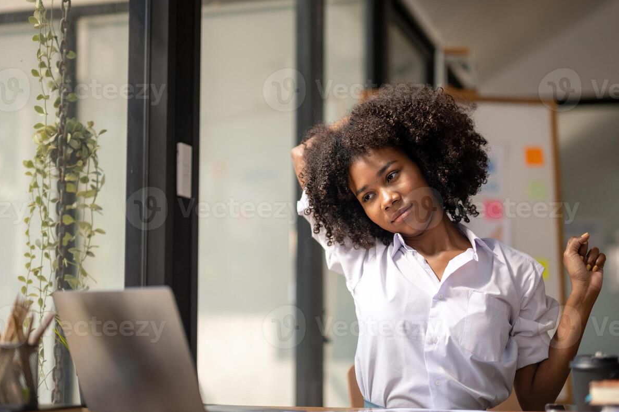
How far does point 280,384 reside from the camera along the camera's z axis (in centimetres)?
303

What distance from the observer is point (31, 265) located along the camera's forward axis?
1.53 metres

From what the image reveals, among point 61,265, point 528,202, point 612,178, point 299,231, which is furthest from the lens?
point 612,178

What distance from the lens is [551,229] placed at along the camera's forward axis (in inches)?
150

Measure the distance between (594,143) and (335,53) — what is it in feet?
8.87

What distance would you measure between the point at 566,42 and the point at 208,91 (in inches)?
170

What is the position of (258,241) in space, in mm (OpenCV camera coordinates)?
(-200, 137, 2887)

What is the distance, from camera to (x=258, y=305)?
9.37 feet

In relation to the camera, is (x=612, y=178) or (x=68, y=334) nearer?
(x=68, y=334)

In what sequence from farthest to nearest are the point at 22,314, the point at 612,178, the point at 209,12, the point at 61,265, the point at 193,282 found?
the point at 612,178 > the point at 209,12 > the point at 193,282 > the point at 61,265 > the point at 22,314

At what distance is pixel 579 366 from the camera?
1271 millimetres

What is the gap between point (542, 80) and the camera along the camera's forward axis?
5849mm

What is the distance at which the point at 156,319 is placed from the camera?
3.57 feet

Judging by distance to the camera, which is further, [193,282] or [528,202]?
[528,202]

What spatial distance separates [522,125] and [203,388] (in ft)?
7.49

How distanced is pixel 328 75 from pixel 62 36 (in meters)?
2.03

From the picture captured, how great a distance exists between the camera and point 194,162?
1.97 m

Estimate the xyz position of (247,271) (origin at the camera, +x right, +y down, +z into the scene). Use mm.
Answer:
(-231, 245, 2774)

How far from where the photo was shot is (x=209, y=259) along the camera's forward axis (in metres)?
2.42

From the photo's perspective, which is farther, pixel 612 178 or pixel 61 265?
pixel 612 178

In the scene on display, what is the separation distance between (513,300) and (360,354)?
0.37 metres

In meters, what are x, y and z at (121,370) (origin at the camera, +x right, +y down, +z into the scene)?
(-0.30, 0.26, 1.19)

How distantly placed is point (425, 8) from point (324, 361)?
2582 millimetres
